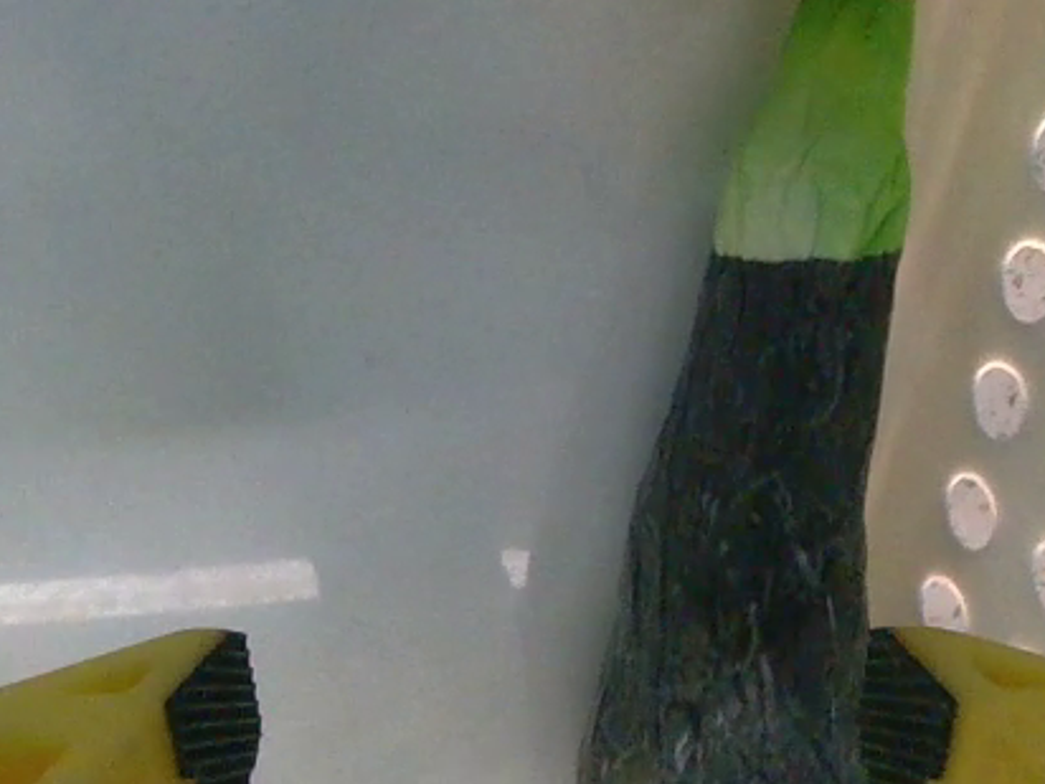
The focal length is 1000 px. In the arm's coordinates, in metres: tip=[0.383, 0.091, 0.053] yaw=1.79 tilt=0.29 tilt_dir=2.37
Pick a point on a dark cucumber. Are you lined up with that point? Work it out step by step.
Dark cucumber: at (757, 559)
Where the gripper would land: (487, 505)
Gap right in the image ~ 0.026 m
Gap up in the image ~ 0.002 m
Image right, in the arm's axes = (cos(yaw), sin(yaw)) = (cos(1.79), sin(1.79)) = (-0.217, 0.976)
Image up, in the arm's axes = (-sin(yaw), cos(yaw)) = (-0.976, -0.217)
Move = gap right * image right + gap up * image up = 0.026 * (-0.217, 0.976) + 0.002 * (-0.976, -0.217) = (-0.008, 0.025) m
Target = tip + move = (0.383, 0.091) + (-0.008, 0.025) = (0.375, 0.116) m
Distance to move = sqrt((-0.008)**2 + 0.025**2) = 0.026 m
Lined up (within 0.02 m)? 0.026 >= 0.02, so no
